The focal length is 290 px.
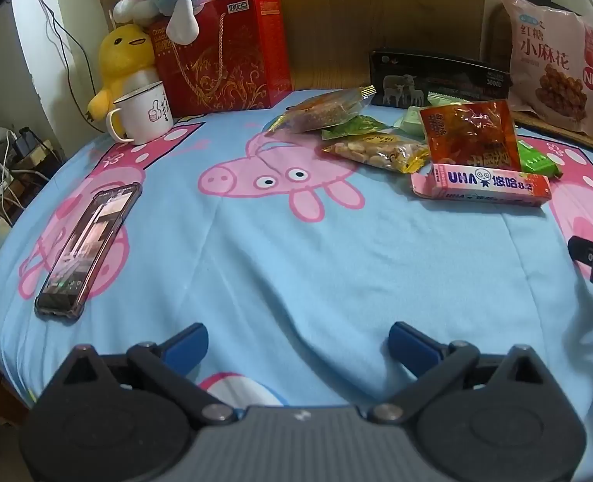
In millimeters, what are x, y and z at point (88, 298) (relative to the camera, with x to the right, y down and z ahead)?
(-161, 42, 178)

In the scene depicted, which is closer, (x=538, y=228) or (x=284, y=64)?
(x=538, y=228)

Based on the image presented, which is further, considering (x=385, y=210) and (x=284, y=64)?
(x=284, y=64)

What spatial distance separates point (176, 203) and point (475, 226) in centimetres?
24.4

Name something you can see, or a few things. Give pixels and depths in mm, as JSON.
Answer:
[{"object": "green packet", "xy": [535, 161], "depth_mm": 203}, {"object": "red gift bag", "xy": [225, 54], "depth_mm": 354}, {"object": "cartoon-pig bedsheet", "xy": [279, 264], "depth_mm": 177}, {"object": "black box", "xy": [438, 82], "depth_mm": 306}, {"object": "yellow plush duck", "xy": [120, 62], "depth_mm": 341}, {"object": "phone", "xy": [88, 248], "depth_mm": 209}]

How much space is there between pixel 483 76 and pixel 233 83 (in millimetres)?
357

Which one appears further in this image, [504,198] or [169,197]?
[169,197]

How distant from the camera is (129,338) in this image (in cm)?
15.2

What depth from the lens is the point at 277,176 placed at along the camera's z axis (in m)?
0.249

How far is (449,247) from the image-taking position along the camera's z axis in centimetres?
16.9

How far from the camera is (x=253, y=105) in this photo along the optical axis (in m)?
0.408

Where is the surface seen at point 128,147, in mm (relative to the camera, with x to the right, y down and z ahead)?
(-267, -154, 388)

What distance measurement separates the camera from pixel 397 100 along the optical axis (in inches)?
13.62

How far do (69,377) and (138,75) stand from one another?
49.2 cm

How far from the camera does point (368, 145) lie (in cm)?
23.8

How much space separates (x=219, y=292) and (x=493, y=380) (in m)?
0.150

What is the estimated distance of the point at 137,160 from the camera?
33.8 centimetres

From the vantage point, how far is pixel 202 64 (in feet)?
1.221
